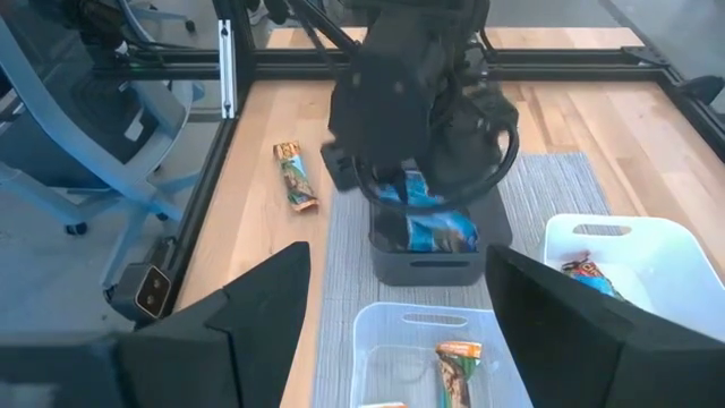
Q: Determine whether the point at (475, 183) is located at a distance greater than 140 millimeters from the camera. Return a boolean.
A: true
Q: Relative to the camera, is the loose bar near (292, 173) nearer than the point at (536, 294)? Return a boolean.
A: false
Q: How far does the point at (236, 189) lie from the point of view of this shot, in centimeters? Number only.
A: 50.5
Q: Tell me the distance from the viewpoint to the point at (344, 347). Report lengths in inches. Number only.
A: 14.4
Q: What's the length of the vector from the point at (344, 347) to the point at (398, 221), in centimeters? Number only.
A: 15.3
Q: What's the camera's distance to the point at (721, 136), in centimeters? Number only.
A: 53.3
